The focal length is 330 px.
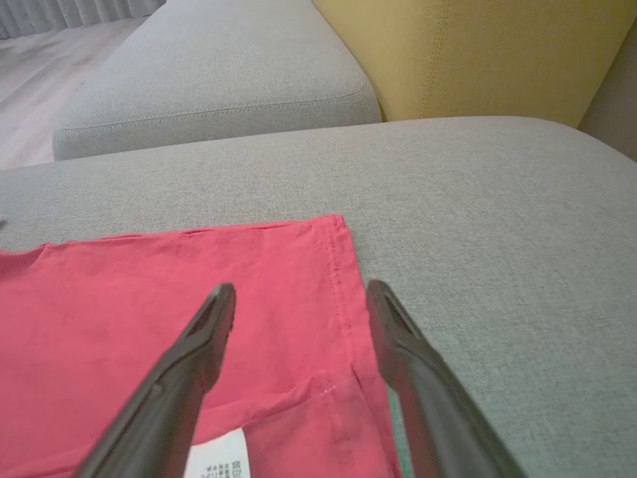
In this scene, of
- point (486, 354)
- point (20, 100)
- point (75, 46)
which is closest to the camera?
point (486, 354)

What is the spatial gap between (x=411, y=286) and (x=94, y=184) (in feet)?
0.92

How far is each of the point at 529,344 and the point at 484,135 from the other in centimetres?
24.3

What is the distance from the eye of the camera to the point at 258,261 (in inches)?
7.87

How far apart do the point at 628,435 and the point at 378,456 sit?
113 mm

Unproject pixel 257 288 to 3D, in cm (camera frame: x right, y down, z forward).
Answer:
(-3.6, 2.9, 18.6)

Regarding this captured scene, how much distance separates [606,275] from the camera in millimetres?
203

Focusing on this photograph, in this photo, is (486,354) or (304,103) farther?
(304,103)

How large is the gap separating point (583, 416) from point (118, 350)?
0.22m

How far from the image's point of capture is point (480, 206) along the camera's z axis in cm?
24.8

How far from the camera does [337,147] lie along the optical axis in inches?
12.74

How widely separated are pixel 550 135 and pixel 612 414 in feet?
0.99

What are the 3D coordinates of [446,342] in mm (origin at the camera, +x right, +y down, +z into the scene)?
(65, 53, 167)

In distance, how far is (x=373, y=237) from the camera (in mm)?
222

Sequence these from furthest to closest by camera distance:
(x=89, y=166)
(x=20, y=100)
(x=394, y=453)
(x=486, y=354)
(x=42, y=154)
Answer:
(x=20, y=100), (x=42, y=154), (x=89, y=166), (x=486, y=354), (x=394, y=453)

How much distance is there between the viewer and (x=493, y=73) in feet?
1.58

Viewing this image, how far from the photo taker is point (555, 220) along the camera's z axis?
0.24 meters

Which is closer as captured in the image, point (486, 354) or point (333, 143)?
point (486, 354)

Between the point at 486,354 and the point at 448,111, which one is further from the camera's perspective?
the point at 448,111

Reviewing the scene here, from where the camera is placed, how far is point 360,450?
0.412 feet

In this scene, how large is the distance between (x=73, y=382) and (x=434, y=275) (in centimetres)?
20.3

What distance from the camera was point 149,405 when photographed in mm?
61

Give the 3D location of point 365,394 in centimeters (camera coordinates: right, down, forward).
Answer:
(2.1, 7.0, 14.3)
